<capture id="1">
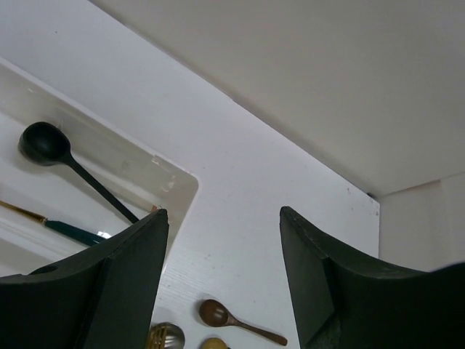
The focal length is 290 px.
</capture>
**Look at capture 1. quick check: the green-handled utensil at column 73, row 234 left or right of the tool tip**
left

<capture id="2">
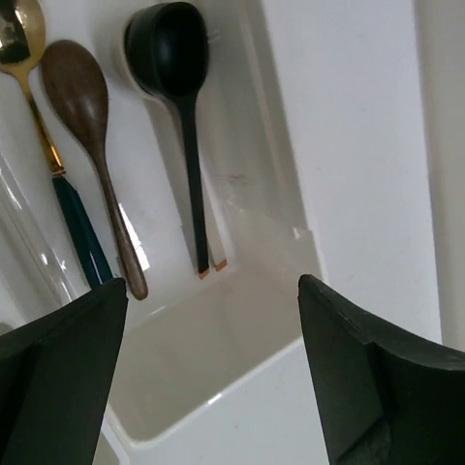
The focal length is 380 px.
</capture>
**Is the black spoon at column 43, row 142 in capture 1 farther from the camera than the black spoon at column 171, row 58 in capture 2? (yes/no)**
yes

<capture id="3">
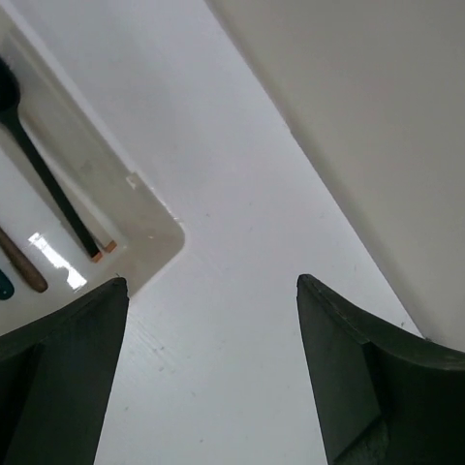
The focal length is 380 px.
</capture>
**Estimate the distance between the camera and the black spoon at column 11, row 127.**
10.6 in

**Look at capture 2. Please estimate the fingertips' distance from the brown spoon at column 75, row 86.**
5.2 in

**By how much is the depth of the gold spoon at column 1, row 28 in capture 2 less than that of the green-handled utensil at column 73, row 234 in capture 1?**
5.9 in

